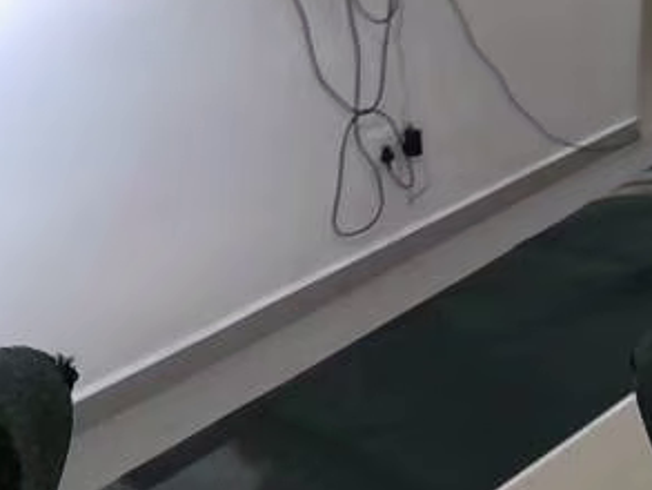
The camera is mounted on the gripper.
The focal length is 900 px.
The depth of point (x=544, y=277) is 47.5 cm.
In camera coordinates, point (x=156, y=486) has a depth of 35.9 cm.
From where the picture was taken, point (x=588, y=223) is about 52.9 cm away.
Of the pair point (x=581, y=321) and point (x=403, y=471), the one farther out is point (x=581, y=321).
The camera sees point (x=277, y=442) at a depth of 37.9 cm.
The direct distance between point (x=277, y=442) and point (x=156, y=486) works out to 5.3 cm.
